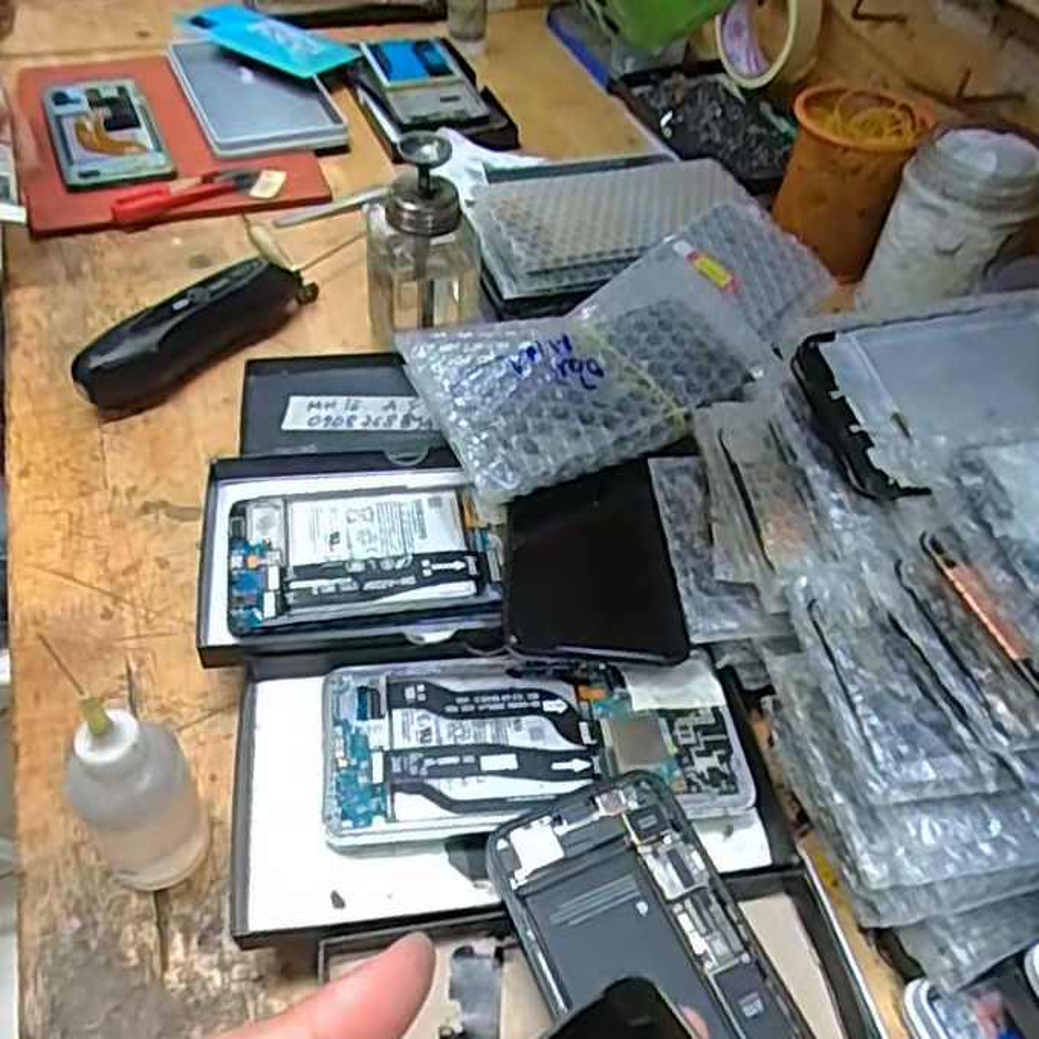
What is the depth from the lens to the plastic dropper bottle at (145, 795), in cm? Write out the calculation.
Edges: (83, 698), (176, 885)
Real size across the line of sight ~ 7.0 cm
Apparent size = sqrt((176 - 83)**2 + (885 - 698)**2) = 209 px
Focal length ~ 920 px
Distance from the camera = focal length * real size / apparent size = 920 * 7.0 / 209 = 30.8 cm
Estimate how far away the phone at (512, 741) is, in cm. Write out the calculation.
Edges: (323, 760), (734, 725)
Real size across the line of sight ~ 15.9 cm
Apparent size = sqrt((734 - 323)**2 + (760 - 725)**2) = 412 px
Distance from the camera = focal length * real size / apparent size = 920 * 15.9 / 412 = 35.5 cm
